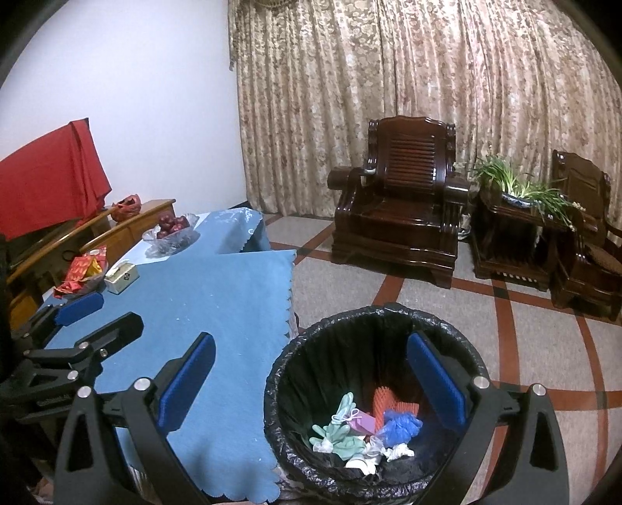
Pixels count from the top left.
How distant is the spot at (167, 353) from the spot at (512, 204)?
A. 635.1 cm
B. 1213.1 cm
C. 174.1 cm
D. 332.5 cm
C
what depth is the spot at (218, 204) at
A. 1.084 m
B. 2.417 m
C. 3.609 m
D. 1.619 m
B
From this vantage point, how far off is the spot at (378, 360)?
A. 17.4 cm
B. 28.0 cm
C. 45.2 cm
C
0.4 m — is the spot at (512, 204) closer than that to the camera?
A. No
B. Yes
A
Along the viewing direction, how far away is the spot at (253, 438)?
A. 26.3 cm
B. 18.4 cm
A
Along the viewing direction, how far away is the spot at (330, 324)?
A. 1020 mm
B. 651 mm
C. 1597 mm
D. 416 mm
D
